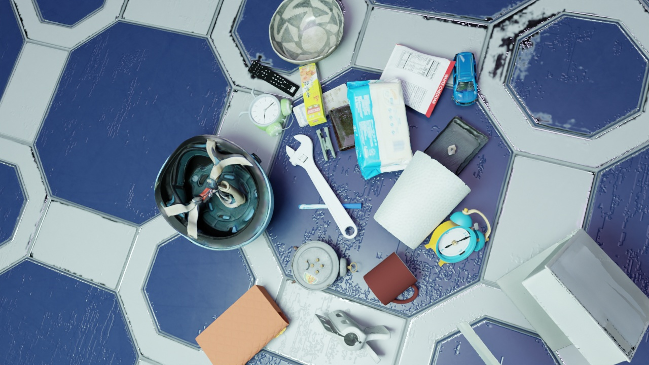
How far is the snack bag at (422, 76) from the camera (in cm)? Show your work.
Opposite edges: (386, 63), (442, 90)
True span ≈ 13.8 cm
Apparent span = √((442 − 386)² + (90 − 63)²) = 62 px
Focal length ≈ 470 px
Depth = focal length × true span / apparent span = 470 × 13.8 / 62 = 104.6 cm
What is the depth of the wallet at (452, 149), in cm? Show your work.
Opposite edges: (473, 127), (441, 164)
True span ≈ 10.3 cm
Apparent span = √((473 − 441)² + (164 − 127)²) = 49 px
Depth = focal length × true span / apparent span = 470 × 10.3 / 49 = 98.8 cm
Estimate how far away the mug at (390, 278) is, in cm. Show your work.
Opposite edges: (380, 262), (411, 301)
True span ≈ 10.1 cm
Apparent span = √((411 − 380)² + (301 − 262)²) = 50 px
Depth = focal length × true span / apparent span = 470 × 10.1 / 50 = 94.9 cm
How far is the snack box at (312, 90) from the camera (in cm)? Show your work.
Opposite edges: (307, 64), (317, 124)
True span ≈ 14.1 cm
Apparent span = √((317 − 307)² + (124 − 64)²) = 61 px
Depth = focal length × true span / apparent span = 470 × 14.1 / 61 = 108.6 cm
